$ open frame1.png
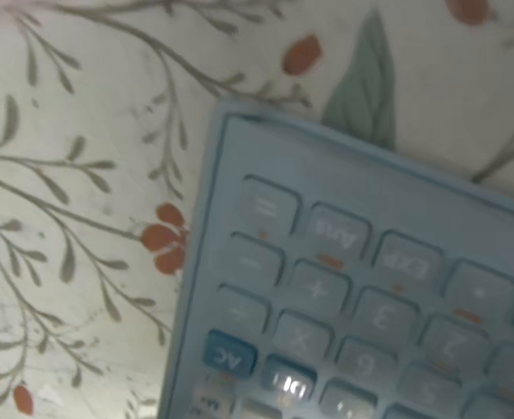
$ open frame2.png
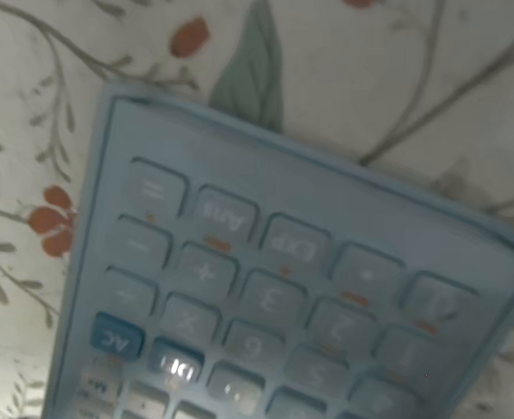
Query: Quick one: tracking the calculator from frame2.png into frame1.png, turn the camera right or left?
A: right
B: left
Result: A
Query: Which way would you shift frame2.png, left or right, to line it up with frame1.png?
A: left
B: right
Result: B
